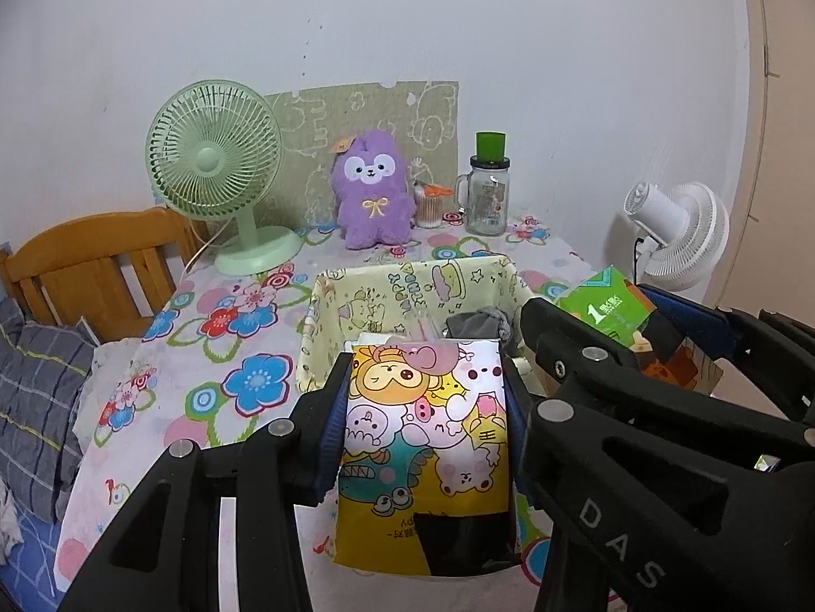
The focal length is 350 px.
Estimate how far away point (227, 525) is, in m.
0.188
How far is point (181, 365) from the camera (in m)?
0.342
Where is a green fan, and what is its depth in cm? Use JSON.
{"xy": [216, 171], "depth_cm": 40.5}
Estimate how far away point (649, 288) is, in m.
0.125
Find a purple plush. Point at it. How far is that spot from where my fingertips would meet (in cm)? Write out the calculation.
Where the fingertips would meet: at (421, 363), depth ≈ 13.1 cm
Purple plush: at (369, 193), depth ≈ 57.6 cm
Ahead = object depth - fingertip depth = 57.6 - 13.1 = 44.5 cm
Right of the fingertips ≈ -9.0 cm
Down from the fingertips ≈ -16.9 cm
Distance = sqrt(ahead^2 + right^2 + down^2) = sqrt(44.5^2 + (-9.0)^2 + (-16.9)^2) = 48.4 cm
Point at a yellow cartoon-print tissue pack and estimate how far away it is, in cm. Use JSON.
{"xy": [424, 443], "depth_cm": 8.7}
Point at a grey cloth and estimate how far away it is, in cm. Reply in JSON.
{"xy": [479, 325], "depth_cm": 29.5}
